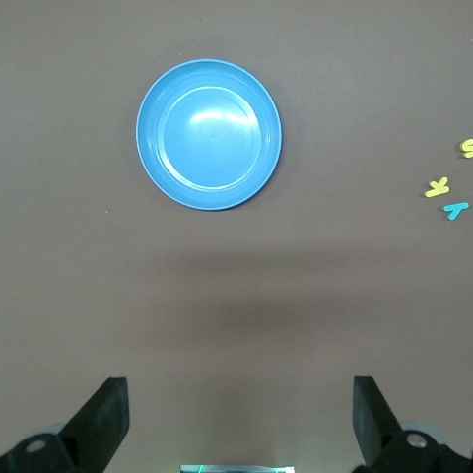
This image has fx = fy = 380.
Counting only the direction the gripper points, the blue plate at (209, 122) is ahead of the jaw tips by 38.2 centimetres.
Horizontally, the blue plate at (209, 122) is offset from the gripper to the left.
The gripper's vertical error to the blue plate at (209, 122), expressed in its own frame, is 19.3 centimetres up.
